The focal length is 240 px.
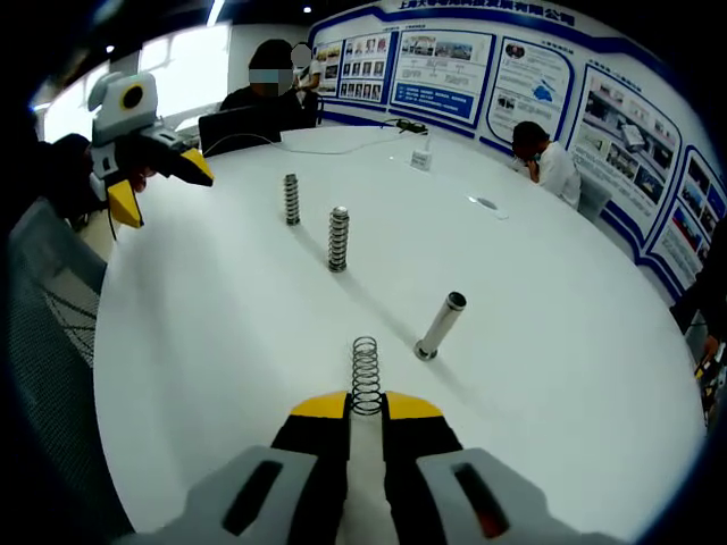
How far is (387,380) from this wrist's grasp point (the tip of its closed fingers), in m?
0.020

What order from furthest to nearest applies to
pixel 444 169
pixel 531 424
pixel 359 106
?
pixel 359 106 → pixel 444 169 → pixel 531 424

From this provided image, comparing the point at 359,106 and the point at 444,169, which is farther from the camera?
the point at 359,106

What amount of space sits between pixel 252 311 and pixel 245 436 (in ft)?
0.308

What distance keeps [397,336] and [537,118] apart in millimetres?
2173

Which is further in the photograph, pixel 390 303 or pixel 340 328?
pixel 390 303

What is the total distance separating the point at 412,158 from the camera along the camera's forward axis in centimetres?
44.9

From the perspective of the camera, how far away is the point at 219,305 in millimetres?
165

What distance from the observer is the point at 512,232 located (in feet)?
1.074

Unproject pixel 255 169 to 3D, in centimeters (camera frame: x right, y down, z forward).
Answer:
(-21.3, -21.1, 38.3)

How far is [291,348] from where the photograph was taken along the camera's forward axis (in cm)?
15.1

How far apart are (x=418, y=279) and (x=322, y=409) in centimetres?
15.7

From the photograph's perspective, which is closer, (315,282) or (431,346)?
(431,346)

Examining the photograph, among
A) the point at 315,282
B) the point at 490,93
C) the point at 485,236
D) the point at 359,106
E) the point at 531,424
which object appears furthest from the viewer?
the point at 359,106

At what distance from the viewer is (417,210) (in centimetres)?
31.7

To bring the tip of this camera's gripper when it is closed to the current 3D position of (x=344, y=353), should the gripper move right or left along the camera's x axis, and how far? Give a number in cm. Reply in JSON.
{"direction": "left", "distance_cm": 1.9}

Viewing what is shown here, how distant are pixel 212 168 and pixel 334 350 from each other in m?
0.488

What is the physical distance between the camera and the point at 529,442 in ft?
0.364

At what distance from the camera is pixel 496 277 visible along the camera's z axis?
0.772 feet

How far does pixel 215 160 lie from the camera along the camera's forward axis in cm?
44.0

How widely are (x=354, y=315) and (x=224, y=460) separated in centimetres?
13.8

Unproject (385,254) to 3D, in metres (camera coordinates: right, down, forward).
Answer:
(0.018, -0.026, 0.235)

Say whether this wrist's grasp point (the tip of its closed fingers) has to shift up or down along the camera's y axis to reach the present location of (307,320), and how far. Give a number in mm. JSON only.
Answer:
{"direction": "up", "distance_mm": 33}

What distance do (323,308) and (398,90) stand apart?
2.992 meters

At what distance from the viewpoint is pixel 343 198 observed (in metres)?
0.317

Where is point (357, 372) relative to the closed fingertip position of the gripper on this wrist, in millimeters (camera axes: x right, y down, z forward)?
(-10, -4, 16)

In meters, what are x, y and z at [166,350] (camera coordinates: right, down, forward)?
(-0.150, 0.052, 0.126)
